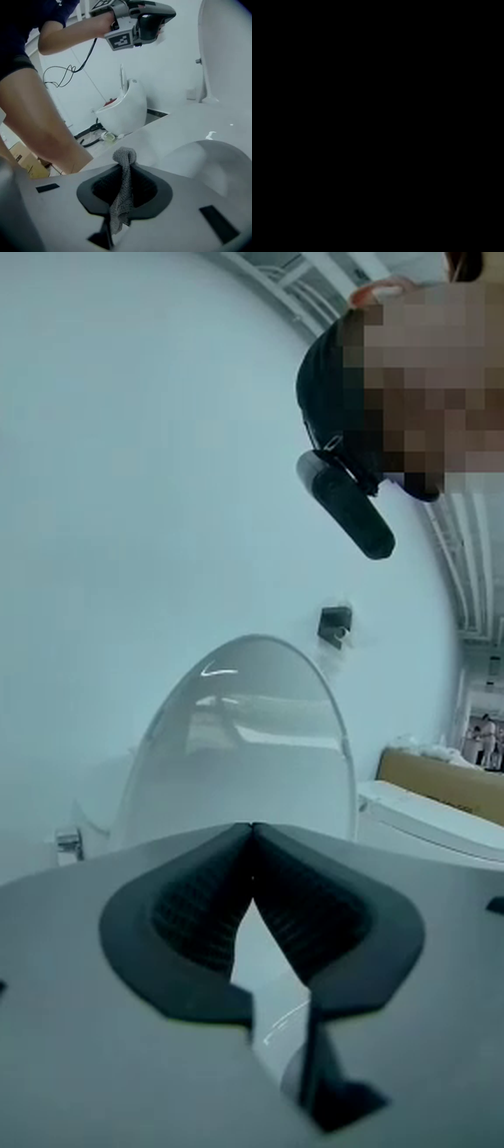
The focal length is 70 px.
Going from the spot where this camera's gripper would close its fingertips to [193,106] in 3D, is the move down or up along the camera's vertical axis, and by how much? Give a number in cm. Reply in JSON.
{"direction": "up", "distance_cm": 11.0}

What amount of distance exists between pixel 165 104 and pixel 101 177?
3.289 feet

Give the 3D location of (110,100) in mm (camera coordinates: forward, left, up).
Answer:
(1328, 277, 478)

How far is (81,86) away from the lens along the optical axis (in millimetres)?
1282

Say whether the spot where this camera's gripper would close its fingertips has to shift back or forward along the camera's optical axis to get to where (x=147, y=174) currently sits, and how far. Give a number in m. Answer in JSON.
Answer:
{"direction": "back", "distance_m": 0.037}

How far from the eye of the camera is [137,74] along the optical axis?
1.029 m

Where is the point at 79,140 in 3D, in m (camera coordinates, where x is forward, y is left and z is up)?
(1.488, 1.029, -0.319)

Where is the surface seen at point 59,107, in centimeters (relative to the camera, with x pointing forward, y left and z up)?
(133.7, 148.6, 42.9)

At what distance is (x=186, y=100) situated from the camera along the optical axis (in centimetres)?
56.2

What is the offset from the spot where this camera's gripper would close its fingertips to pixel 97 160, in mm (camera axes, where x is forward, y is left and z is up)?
(37, 54, -19)

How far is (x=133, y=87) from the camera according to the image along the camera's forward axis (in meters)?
0.747

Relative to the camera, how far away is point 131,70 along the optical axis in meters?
1.115

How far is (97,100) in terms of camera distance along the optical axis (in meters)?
1.448

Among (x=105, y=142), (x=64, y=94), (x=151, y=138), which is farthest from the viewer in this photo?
(x=64, y=94)

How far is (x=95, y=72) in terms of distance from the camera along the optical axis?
1220 millimetres

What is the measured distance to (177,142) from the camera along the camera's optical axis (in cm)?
13.4

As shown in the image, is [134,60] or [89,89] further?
[89,89]

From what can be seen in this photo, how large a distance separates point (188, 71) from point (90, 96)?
1582 mm

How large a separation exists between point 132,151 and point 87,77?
5.560ft

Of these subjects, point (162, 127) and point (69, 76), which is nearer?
point (162, 127)

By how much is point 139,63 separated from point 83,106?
1317 mm

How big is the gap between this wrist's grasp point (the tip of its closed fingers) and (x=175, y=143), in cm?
11.2

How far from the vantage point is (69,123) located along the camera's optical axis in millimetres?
1529

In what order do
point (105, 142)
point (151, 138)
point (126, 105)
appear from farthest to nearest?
point (105, 142) → point (126, 105) → point (151, 138)

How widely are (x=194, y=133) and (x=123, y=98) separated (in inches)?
29.25

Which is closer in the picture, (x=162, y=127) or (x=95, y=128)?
(x=162, y=127)

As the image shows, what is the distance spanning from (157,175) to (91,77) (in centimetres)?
170.6
